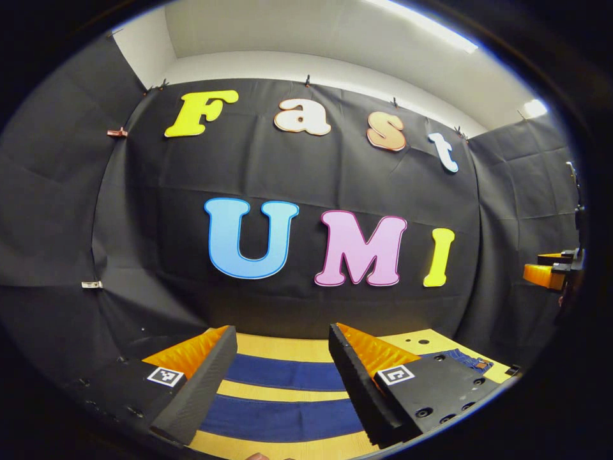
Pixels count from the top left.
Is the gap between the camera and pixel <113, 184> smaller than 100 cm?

Yes.

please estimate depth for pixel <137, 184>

54.0 cm.

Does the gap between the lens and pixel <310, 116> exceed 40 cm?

Yes.

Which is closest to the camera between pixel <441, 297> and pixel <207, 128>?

Pixel <207, 128>.

